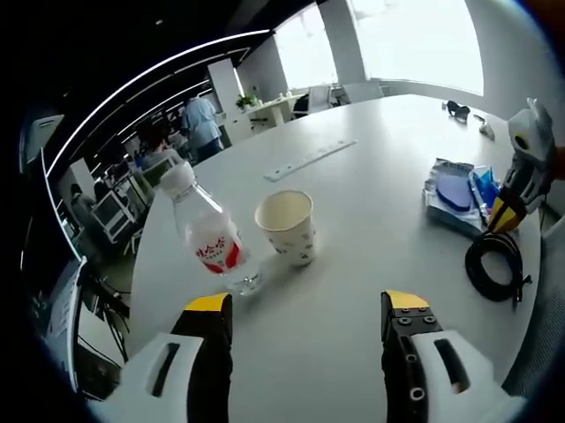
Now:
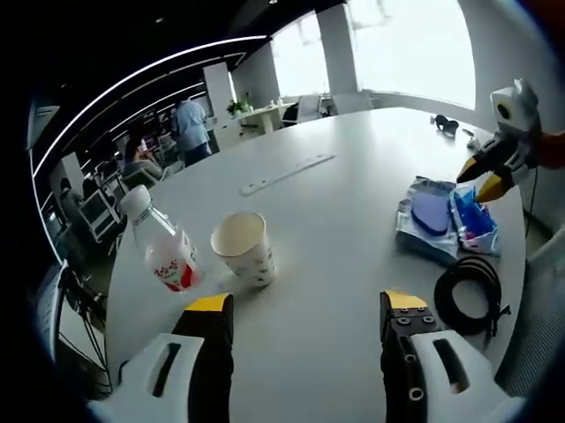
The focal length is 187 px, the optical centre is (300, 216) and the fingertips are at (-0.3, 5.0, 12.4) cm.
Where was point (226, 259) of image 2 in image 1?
[273, 235]
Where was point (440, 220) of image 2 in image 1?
[463, 198]
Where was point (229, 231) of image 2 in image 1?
[274, 207]
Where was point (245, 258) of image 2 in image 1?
[294, 233]
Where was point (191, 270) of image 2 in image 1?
[237, 248]
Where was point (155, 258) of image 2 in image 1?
[198, 239]
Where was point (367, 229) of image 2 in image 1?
[398, 207]
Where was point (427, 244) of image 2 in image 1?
[455, 218]
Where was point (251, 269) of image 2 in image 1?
[297, 245]
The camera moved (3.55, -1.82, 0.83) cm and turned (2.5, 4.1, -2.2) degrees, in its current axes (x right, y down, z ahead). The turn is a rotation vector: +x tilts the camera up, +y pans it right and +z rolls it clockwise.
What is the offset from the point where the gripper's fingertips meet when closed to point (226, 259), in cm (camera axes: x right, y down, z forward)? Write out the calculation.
In image 1: (273, 235)
Lens distortion: too large to triangulate
Depth ≈ 17.9 cm
Right of the camera ≈ -7.7 cm
Down from the camera ≈ 4.5 cm
Offset = (right, down, depth) - fingertips = (-7.7, 4.5, 17.9) - (-0.3, 5.0, 12.4) = (-7.4, -0.5, 5.5) cm
Between the fingers? no
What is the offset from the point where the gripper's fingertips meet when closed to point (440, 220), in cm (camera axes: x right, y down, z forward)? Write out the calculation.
In image 1: (463, 198)
Lens distortion: too large to triangulate
Depth ≈ 24.9 cm
Right of the camera ≈ 23.2 cm
Down from the camera ≈ 0.7 cm
Offset = (right, down, depth) - fingertips = (23.2, 0.7, 24.9) - (-0.3, 5.0, 12.4) = (23.5, -4.3, 12.5) cm
Between the fingers? no
